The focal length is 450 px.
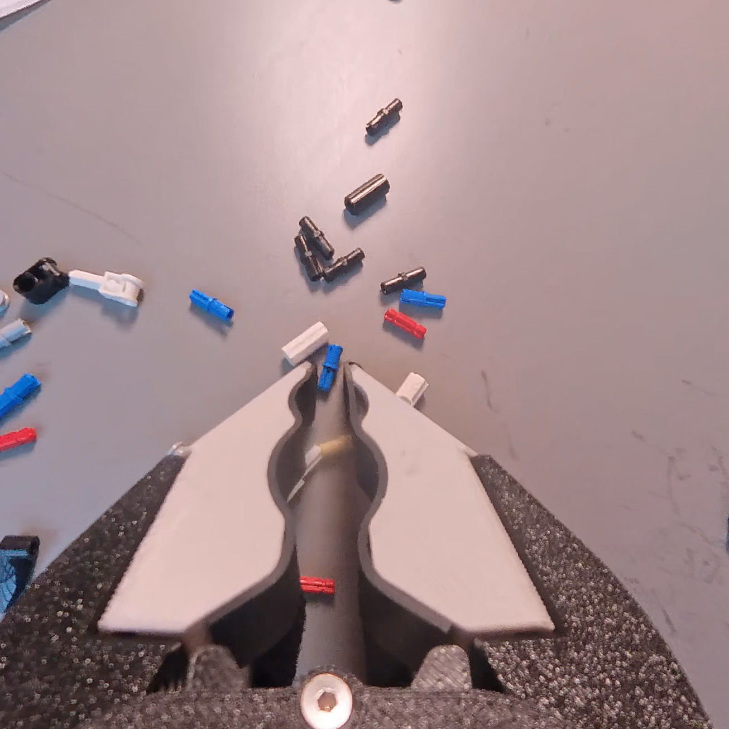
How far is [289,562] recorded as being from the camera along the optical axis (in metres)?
0.069

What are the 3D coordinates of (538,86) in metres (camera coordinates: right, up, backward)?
(0.067, 0.107, -0.199)

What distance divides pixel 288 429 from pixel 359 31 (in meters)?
0.172

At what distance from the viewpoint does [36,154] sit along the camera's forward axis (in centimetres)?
16.3

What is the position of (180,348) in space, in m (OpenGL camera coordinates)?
(-0.063, 0.004, -0.151)

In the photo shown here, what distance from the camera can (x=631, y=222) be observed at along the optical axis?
0.187m

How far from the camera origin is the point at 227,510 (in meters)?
0.079

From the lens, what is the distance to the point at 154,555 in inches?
2.70

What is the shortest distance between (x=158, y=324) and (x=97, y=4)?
0.424ft

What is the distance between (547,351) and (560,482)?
47mm

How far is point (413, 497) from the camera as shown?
0.279 feet

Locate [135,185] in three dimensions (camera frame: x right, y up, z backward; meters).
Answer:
(-0.083, 0.061, -0.165)

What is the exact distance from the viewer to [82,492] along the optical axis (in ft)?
0.437

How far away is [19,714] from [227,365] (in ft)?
0.368

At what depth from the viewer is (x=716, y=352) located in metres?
0.176

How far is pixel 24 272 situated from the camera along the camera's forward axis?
143mm
